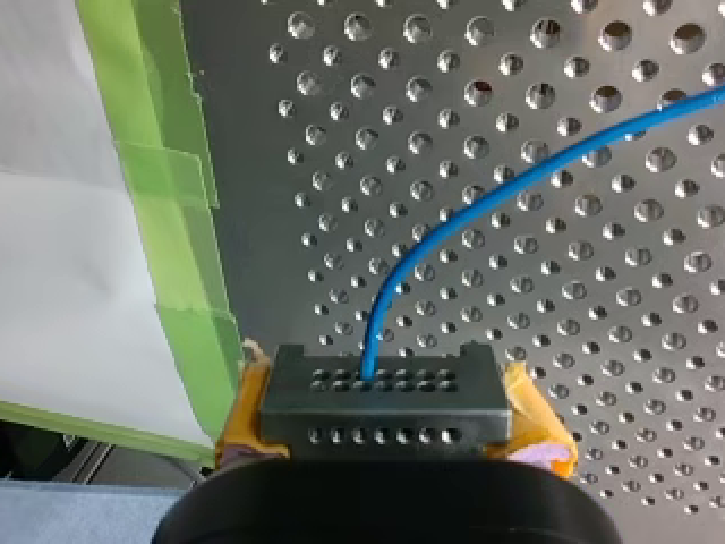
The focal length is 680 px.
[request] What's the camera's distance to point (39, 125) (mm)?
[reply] 299 millimetres
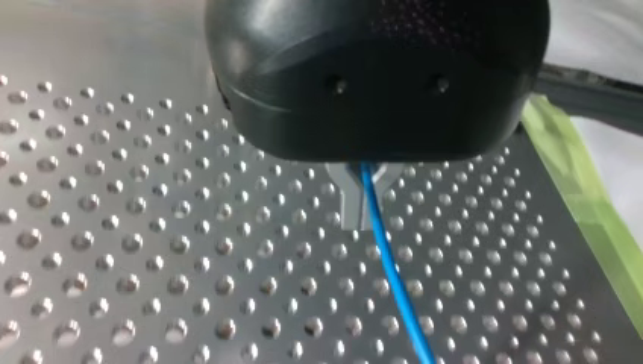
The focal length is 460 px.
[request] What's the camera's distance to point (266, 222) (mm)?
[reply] 237 millimetres
